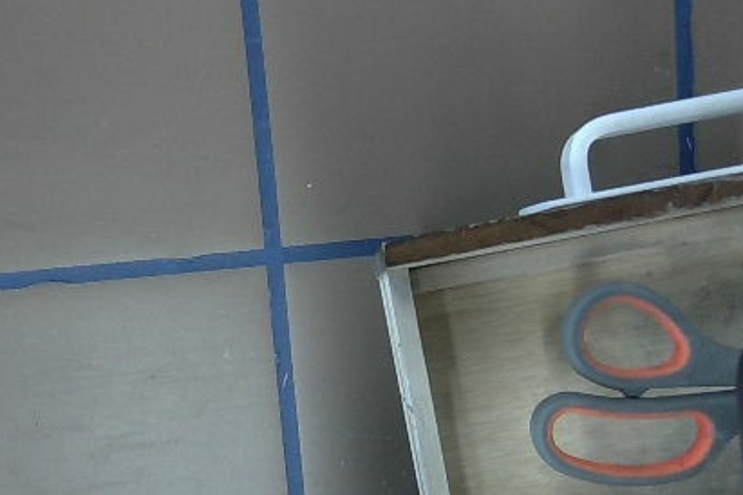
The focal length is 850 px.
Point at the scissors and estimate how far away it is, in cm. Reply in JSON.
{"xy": [698, 362], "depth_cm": 37.2}
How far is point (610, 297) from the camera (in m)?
0.375
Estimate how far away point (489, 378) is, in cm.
37.7
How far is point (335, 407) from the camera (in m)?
0.500
